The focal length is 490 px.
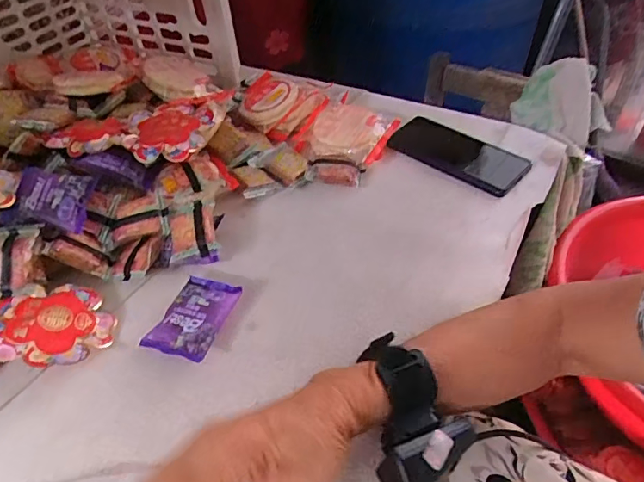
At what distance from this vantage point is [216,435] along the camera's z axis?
0.28 metres

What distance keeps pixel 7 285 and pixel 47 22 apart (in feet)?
1.43

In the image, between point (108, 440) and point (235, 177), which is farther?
point (235, 177)

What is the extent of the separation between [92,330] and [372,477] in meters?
0.27

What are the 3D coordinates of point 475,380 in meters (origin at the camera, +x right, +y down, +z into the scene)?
(0.111, 0.100, 0.355)

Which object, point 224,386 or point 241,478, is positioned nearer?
point 241,478

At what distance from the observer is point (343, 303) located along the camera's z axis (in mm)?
460

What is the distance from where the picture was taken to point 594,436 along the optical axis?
0.69 m

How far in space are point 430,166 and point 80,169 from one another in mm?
384

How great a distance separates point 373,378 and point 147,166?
0.33 meters

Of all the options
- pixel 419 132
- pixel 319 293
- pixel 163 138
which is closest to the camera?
pixel 319 293

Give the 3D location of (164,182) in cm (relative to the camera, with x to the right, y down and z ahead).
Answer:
(-17.1, -6.3, 53.4)

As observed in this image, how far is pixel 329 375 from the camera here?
334 millimetres

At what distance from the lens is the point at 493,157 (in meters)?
0.58

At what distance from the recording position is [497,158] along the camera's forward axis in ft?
1.89

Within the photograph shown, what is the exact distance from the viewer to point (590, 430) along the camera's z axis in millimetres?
694

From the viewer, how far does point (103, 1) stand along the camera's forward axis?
68.0 centimetres

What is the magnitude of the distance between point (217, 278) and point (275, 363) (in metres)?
0.11

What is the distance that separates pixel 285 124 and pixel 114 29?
0.30 meters

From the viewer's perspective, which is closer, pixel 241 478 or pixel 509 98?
pixel 241 478

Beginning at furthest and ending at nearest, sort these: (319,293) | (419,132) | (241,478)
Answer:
(419,132)
(319,293)
(241,478)

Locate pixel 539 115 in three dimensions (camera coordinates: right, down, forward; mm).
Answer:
(292, -168, 664)

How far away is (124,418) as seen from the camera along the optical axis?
38.5 centimetres
